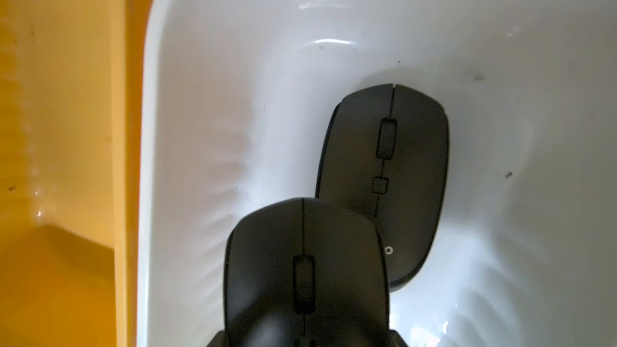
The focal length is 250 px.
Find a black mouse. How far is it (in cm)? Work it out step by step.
Location: (306, 292)
Endpoints: (224, 310), (388, 308)
Span in pixels = √((388 − 224)² + (310 − 308)²) = 164 px
Real span ≈ 4.9 cm
Depth = focal length × real span / span in pixels = 250 × 4.9 / 164 = 7.5 cm
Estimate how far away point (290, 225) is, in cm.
7.7
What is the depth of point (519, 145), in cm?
11.6
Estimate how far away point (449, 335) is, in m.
0.144
